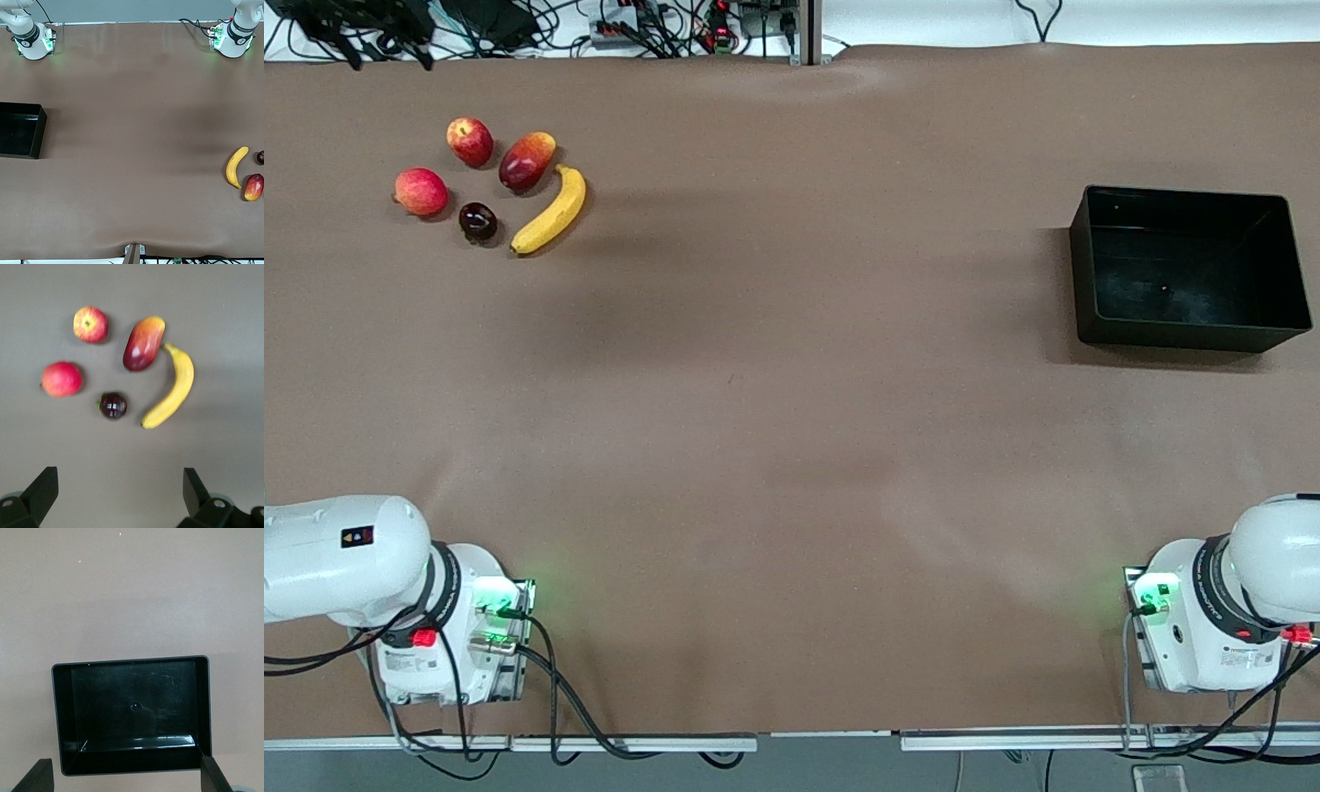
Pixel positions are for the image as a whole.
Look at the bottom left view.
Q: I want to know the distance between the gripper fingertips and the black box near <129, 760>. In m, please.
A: 0.422
